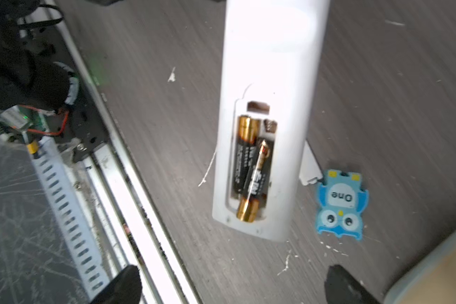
Query: Which way should someone move the blue owl block at 341,207 so it appears centred left-to-right in the photo, with the camera unchanged?
Result: left
Query: which way vertically in the image should the gripper go to back away from the white remote control at 277,38, down or up?
Result: down
Query: On which side of the gripper does the white remote control at 277,38 appear in the picture, right or left?
Result: right
Query: Toward the white remote control at 277,38: does the blue owl block at 341,207 go closer to the camera or farther from the camera?
Result: closer
Query: Within the camera frame, is the white remote control at 277,38 situated up or down from the blue owl block at 341,207?
Result: up
